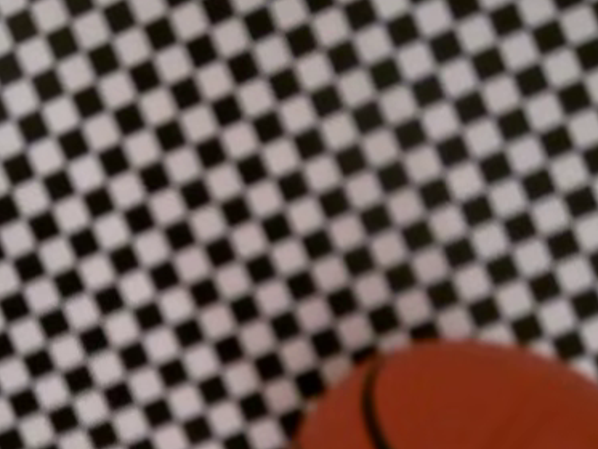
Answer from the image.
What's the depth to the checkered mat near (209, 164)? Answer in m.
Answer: About 0.114 meters.
